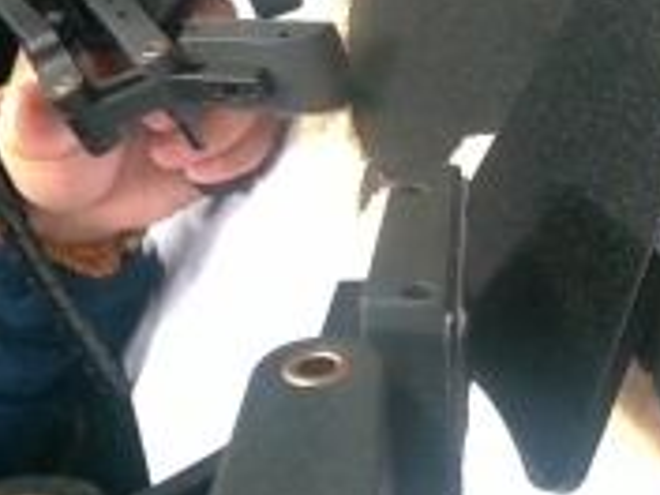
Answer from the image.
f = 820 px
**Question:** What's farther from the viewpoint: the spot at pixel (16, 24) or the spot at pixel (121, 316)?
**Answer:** I think the spot at pixel (121, 316).

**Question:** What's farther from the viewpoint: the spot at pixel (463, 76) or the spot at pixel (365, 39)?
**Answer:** I think the spot at pixel (365, 39).

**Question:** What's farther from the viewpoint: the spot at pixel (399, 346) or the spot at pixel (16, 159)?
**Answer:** I think the spot at pixel (16, 159).

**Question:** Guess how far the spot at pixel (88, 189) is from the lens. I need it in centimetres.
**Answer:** 30.6 centimeters.

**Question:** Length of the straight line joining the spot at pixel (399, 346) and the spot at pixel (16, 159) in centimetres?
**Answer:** I'd say 24.6 centimeters.

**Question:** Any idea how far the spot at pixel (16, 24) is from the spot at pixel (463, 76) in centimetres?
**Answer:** About 12.0 centimeters, straight-line.

